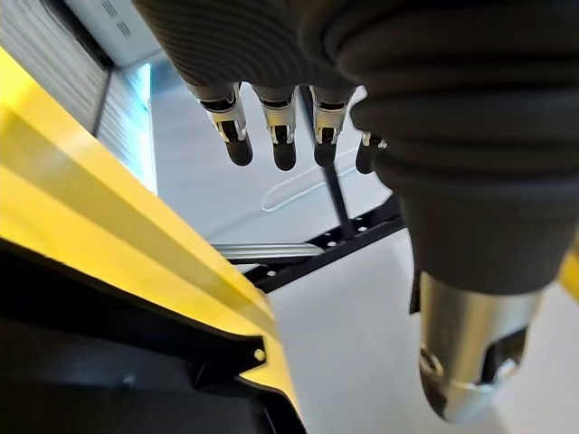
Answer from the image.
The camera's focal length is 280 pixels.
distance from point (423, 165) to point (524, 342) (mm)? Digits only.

52

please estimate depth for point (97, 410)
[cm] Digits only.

11.4

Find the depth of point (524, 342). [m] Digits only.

0.070

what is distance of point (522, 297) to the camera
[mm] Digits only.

62

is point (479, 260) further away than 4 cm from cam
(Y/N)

Y

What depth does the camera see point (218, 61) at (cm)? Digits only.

8.2

